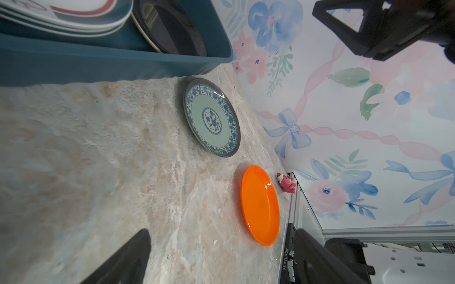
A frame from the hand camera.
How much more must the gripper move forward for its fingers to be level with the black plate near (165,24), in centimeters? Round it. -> 26 cm along the approach axis.
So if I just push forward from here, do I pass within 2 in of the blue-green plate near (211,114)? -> yes
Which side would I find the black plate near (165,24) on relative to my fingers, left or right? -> Left, I think.
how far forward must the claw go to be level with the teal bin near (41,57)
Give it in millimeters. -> I'd say 46 mm.
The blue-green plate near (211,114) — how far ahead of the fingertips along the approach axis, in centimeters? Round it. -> Roughly 25 cm.
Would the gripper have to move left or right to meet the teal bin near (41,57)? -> My answer: left.
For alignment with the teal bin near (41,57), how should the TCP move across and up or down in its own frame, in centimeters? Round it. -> Move the gripper 11 cm left and 9 cm up.
